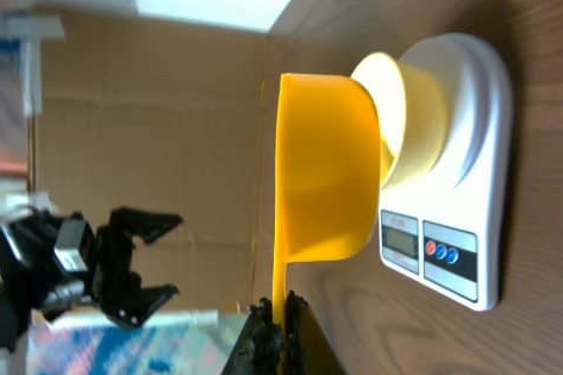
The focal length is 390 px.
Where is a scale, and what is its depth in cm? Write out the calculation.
Position in the image: (442, 207)
Edges: (435, 290), (455, 33)
Size in pixels = √((455 - 435)² + (290 - 33)²) = 258 px
Real size ≈ 21.5 cm
Depth = focal length × real size / size in pixels = 390 × 21.5 / 258 = 32.5 cm
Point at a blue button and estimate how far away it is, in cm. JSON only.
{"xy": [452, 255], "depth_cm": 31.6}
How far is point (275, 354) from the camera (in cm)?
6.9
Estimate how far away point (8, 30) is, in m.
0.951
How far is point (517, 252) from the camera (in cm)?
27.8
